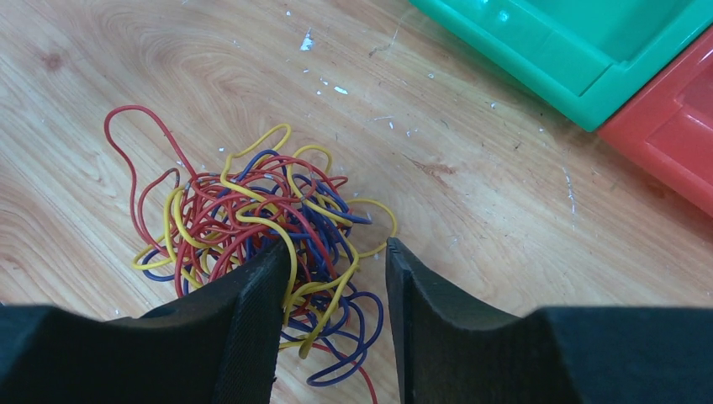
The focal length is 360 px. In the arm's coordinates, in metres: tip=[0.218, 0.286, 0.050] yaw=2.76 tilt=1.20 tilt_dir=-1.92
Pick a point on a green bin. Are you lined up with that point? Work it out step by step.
Green bin: at (583, 48)
Spot straight below the gripper: (338, 247)
Gap right in the picture ≈ 0.109 m
Gap up in the picture ≈ 0.087 m
Picture right, in the arm's axes = (cos(yaw), sin(yaw)) = (cos(2.76), sin(2.76)) = (-0.928, 0.372)
Picture up, in the arm's axes = (-sin(yaw), cos(yaw)) = (-0.372, -0.928)
Move = gap right × picture right + gap up × picture up = 0.109 × (-0.928, 0.372) + 0.087 × (-0.372, -0.928) = (-0.134, -0.040) m
Goal = tip + move = (0.218, 0.286) + (-0.134, -0.040) = (0.084, 0.246) m
Distance to move = √((-0.134)² + (-0.040)²) = 0.140 m
Lined up (within 0.02 m)? 0.140 ≥ 0.02, so no
